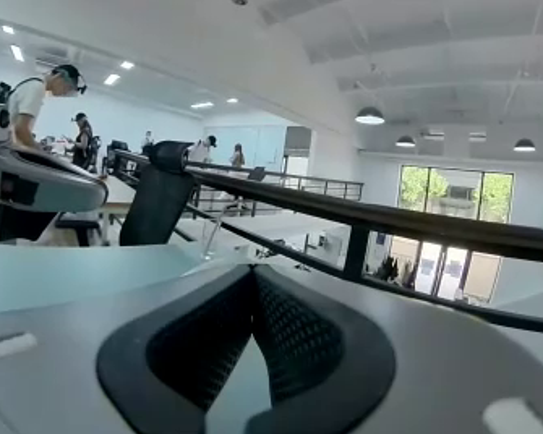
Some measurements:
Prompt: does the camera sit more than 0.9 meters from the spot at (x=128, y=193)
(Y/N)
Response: Y.

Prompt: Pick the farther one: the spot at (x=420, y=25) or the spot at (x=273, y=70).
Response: The spot at (x=273, y=70).

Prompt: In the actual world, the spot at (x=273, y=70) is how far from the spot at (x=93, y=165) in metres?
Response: 3.72 meters.

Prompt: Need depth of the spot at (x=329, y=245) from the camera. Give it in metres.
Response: 8.43 meters.

